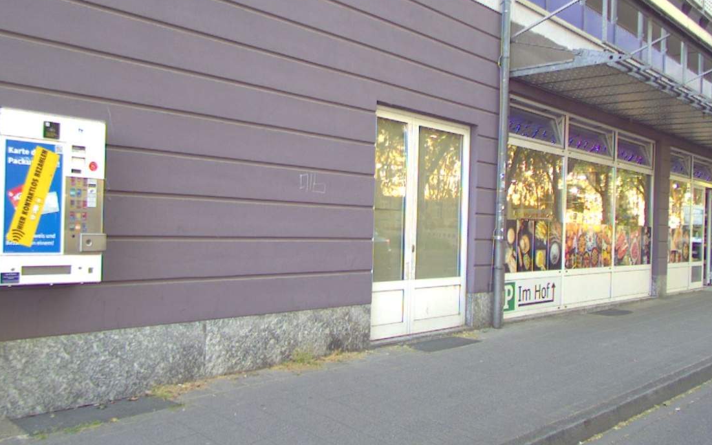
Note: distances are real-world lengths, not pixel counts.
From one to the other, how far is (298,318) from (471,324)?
115 inches

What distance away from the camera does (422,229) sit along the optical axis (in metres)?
7.48

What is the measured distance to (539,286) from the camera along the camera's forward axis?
9.54m

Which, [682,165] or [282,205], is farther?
[682,165]

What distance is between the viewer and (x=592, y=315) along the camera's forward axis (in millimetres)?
9842

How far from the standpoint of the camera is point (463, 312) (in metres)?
8.04

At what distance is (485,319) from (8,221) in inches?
235

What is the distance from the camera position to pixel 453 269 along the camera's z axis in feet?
26.1

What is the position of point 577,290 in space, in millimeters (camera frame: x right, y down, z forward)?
(3466, 1040, 10491)

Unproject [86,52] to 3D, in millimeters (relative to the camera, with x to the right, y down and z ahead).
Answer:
(-1858, -1133, 4284)

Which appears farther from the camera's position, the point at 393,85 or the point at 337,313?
the point at 393,85

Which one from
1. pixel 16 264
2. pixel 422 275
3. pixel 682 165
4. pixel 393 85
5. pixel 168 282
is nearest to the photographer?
pixel 16 264

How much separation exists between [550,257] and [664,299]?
4008 millimetres

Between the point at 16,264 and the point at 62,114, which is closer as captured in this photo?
the point at 16,264

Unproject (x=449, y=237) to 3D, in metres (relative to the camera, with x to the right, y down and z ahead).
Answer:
(1.12, 0.18, 7.90)

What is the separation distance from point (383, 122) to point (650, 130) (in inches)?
299

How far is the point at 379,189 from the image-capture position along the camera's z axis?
6.92 metres

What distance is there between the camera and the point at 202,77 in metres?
4.99

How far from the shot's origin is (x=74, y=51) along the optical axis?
4219 millimetres

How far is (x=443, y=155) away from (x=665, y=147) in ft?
23.9

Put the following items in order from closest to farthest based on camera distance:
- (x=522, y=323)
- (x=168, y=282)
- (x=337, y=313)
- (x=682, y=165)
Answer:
(x=168, y=282) → (x=337, y=313) → (x=522, y=323) → (x=682, y=165)

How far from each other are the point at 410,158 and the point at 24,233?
4.47 m

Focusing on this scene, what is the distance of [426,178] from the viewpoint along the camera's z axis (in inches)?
296
